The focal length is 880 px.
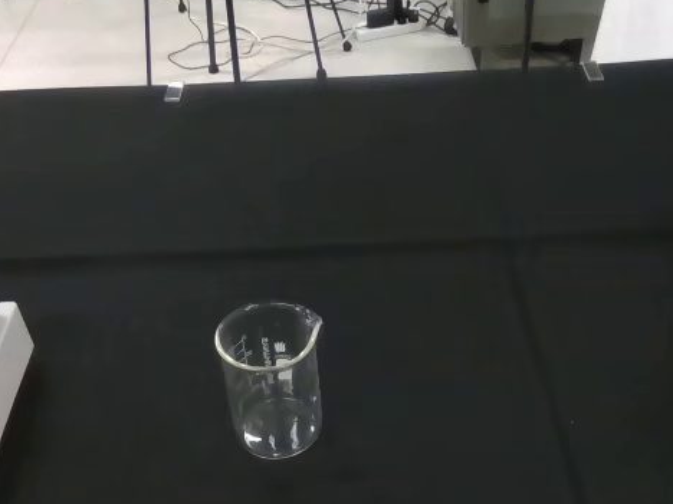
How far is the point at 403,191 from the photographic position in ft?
2.867

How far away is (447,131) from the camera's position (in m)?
0.958

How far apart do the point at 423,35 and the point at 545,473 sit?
7.885 ft

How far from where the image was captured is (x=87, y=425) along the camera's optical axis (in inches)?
25.70

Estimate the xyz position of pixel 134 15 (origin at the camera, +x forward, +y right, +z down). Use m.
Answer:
(3.023, -0.676, -0.796)

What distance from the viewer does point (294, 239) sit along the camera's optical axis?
819mm

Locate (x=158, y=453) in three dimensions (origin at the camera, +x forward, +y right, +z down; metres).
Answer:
(0.630, -0.127, 0.144)

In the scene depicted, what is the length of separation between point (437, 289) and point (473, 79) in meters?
0.385

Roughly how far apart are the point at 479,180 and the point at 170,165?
0.319 m

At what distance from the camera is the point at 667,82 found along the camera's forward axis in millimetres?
1024

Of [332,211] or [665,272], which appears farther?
[332,211]

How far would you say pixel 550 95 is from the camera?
1.012 metres

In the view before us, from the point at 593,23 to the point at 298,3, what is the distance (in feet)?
3.601

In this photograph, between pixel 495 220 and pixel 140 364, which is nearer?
pixel 140 364

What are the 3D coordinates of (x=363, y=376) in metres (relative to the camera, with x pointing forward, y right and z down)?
(0.679, 0.021, 0.098)

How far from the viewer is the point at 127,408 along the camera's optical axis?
2.177ft

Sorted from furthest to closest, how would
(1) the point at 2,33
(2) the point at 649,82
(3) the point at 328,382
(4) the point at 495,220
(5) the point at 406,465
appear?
(1) the point at 2,33 > (2) the point at 649,82 > (4) the point at 495,220 > (3) the point at 328,382 > (5) the point at 406,465

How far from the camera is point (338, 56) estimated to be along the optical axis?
274.7 cm

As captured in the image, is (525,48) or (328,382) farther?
(525,48)

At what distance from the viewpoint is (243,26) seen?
9.628 feet

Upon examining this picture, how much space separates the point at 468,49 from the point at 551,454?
228.2cm

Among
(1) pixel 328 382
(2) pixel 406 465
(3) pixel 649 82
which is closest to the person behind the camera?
(2) pixel 406 465

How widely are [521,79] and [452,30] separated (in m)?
1.859
